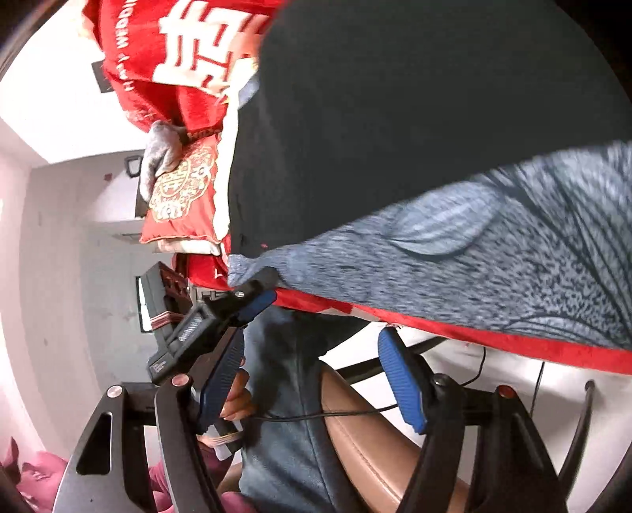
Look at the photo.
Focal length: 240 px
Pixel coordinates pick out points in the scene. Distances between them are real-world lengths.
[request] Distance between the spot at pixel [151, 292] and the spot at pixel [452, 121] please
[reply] 268 millimeters.
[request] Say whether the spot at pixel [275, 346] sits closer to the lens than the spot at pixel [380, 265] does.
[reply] No.
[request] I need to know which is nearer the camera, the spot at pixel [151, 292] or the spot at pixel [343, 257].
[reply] The spot at pixel [343, 257].
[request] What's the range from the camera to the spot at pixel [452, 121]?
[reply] 53 millimeters.
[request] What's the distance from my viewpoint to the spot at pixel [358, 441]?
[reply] 187 millimeters.
